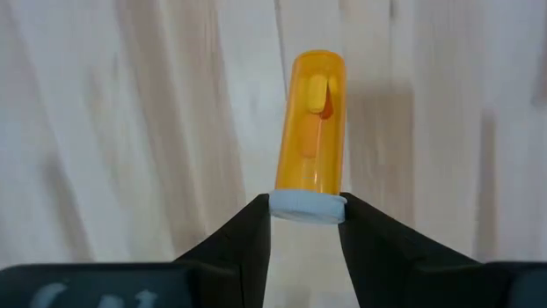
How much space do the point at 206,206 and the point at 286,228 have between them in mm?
70

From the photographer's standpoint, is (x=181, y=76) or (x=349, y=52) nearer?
(x=349, y=52)

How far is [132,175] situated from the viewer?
24.9 centimetres

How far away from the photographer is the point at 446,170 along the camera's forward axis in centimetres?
20.0

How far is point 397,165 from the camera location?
20.5cm

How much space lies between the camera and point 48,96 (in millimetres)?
247

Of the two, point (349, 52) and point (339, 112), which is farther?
point (349, 52)

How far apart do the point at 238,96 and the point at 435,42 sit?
13.9cm

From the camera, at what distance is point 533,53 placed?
0.174 metres

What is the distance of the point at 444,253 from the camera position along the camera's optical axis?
0.198ft

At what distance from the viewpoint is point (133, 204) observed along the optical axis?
256 mm

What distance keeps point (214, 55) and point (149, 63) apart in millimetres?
53

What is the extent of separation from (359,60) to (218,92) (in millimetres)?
105

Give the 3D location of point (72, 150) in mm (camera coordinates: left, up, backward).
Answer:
(180, 4, -255)

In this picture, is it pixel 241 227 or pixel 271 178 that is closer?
pixel 241 227

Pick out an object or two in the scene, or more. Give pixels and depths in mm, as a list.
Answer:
- medicine bottle (311, 123): 98 mm
- white cap (307, 207): 88 mm

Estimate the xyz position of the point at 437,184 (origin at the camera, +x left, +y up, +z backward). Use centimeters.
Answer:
(-11.9, -2.2, -20.3)

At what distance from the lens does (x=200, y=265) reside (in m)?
0.041
